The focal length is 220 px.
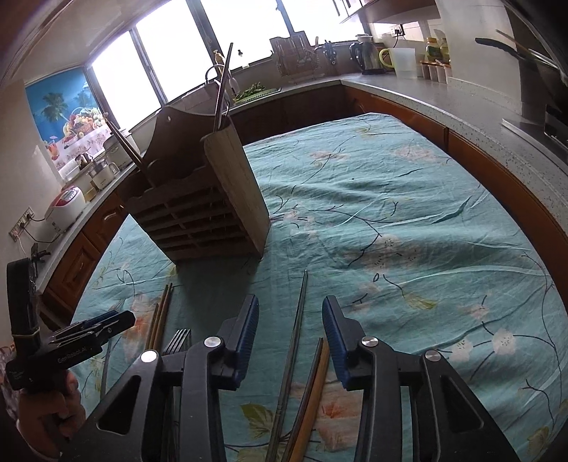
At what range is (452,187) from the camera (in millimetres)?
213

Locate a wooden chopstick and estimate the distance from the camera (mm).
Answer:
[314, 387], 129 mm

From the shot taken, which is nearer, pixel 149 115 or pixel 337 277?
pixel 337 277

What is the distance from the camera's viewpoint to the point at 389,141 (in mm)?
336

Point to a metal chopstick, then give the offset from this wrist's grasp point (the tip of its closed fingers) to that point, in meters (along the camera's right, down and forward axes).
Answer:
[296,334], offset (0.006, 0.035, 0.034)

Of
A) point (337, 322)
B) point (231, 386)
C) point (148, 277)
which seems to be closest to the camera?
point (231, 386)

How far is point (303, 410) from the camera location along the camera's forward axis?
0.119 meters

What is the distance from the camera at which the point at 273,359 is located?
0.154 meters

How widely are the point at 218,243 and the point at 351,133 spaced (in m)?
0.354

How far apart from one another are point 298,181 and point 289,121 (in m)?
0.987

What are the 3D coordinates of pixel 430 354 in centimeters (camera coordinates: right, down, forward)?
(5.6, 4.3, 6.4)

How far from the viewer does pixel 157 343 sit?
190 mm

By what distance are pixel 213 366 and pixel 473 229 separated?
0.807 feet

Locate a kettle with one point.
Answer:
(367,57)

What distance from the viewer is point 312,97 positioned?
3.287ft

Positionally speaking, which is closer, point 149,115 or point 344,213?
point 344,213

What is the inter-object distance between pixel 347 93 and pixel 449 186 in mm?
994

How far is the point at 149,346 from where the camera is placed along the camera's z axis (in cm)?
19.0

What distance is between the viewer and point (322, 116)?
3.549 ft

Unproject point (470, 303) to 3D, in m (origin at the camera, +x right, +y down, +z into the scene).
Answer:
(0.147, 0.048, 0.125)
